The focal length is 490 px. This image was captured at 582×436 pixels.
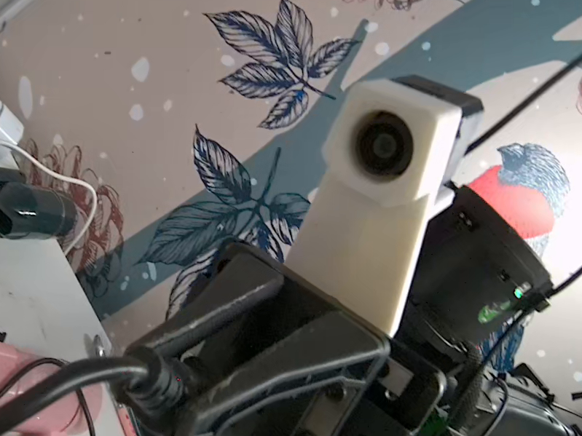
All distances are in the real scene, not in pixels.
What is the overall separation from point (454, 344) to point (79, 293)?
1.896ft

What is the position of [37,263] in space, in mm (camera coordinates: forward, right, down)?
(601, -339, 56)

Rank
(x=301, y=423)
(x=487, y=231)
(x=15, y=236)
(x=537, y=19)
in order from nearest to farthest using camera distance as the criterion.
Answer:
1. (x=301, y=423)
2. (x=487, y=231)
3. (x=15, y=236)
4. (x=537, y=19)

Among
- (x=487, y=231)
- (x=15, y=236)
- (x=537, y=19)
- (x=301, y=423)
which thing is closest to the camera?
(x=301, y=423)

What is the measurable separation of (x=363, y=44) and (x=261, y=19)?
0.486 ft

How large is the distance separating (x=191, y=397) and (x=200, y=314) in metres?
0.031

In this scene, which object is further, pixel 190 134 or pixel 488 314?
pixel 190 134

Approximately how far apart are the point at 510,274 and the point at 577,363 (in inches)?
25.15

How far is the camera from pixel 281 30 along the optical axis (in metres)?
0.747

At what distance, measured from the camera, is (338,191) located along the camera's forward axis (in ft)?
0.620

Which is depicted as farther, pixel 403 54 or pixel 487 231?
pixel 403 54

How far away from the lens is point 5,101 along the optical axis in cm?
76.3

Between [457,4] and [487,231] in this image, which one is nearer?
[487,231]

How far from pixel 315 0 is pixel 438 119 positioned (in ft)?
2.093

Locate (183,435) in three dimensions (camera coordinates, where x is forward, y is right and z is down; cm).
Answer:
(11.4, -2.6, 5.0)

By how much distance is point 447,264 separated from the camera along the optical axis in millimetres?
249

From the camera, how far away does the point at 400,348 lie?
0.186 m

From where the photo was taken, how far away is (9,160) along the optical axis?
2.172 ft

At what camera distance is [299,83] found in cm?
74.3

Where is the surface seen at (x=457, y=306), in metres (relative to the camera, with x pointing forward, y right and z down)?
(0.247, 0.073, 0.039)

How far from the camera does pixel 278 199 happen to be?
0.744m

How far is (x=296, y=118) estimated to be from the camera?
0.743 metres

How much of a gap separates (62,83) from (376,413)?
2.477 feet
